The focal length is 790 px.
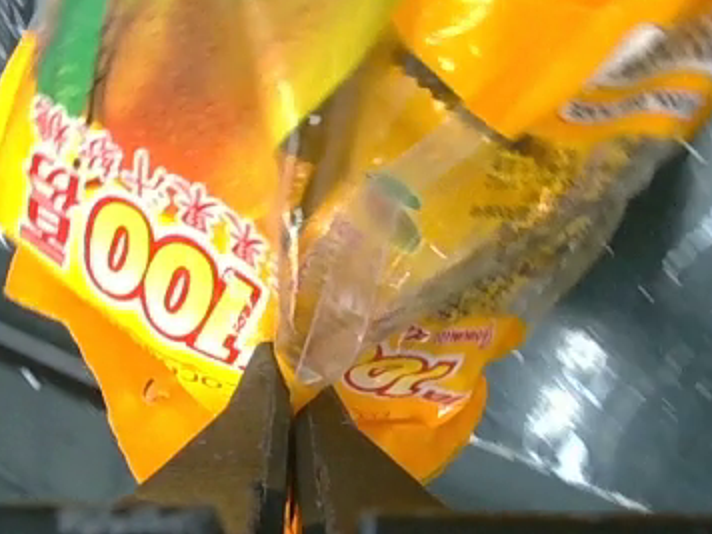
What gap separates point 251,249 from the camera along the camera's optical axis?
5.01 inches

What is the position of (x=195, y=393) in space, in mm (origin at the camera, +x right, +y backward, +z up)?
(-30, -145, -24)

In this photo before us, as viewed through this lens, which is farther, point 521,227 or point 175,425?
point 175,425

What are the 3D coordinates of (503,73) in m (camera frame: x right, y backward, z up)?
(0.019, -0.103, 0.025)

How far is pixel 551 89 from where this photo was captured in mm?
104

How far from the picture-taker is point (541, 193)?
0.113 metres

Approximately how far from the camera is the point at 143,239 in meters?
0.140

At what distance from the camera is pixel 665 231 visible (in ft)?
0.617

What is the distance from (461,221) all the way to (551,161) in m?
0.015

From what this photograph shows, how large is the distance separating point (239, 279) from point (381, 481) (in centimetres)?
5.3

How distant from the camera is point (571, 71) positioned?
0.103 m

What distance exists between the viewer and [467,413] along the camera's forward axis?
14.8cm

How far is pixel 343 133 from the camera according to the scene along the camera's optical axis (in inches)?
4.15

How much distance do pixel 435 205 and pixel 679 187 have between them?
99 mm

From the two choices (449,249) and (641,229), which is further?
(641,229)

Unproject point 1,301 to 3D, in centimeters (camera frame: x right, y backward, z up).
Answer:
(-12.2, -26.1, -1.2)

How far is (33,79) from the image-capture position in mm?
148

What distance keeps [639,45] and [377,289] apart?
4.6cm

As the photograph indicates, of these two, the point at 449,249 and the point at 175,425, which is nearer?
the point at 449,249

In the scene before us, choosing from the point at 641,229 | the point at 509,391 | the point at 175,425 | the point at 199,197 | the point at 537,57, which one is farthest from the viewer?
the point at 509,391

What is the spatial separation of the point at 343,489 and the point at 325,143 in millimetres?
46

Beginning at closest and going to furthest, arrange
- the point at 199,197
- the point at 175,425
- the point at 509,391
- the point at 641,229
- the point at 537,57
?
1. the point at 537,57
2. the point at 199,197
3. the point at 175,425
4. the point at 641,229
5. the point at 509,391

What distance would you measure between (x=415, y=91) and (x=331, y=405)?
4.7 centimetres
